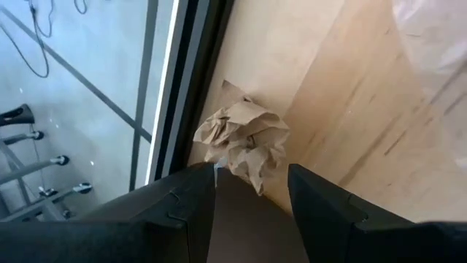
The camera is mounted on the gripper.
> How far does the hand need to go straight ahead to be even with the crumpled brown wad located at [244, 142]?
0.02 m
